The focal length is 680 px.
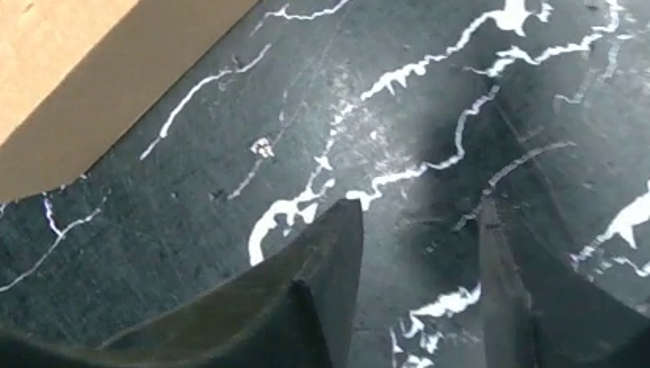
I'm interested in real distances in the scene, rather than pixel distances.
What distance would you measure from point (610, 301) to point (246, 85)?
0.457ft

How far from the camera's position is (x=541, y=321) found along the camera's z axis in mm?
76

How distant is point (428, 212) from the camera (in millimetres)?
196

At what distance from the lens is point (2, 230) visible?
239 millimetres

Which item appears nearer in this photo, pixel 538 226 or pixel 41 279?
pixel 538 226

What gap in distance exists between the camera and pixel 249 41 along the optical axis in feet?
0.66

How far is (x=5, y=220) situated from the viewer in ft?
0.78

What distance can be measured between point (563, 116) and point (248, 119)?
9.1 centimetres

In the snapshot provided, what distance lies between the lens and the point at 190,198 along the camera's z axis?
0.712 ft

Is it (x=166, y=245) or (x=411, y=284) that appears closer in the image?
(x=411, y=284)

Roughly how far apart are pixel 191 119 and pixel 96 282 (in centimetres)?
6.3

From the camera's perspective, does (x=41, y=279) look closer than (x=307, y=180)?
No

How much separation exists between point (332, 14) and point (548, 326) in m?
0.14

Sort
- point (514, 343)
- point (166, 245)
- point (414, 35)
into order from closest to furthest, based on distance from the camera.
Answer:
point (514, 343) → point (414, 35) → point (166, 245)

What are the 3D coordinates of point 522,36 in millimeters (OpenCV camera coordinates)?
(53, -40, 176)

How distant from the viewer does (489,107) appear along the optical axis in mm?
184

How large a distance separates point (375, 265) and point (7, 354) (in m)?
0.17

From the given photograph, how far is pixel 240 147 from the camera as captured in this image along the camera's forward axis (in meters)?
0.21

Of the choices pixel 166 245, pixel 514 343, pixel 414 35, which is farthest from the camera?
pixel 166 245

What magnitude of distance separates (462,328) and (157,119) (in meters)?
0.11

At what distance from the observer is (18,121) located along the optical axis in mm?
165

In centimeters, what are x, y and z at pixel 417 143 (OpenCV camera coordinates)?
(2.7, -1.2, 19.2)

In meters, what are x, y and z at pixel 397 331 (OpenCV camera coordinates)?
(0.022, 0.044, 0.207)
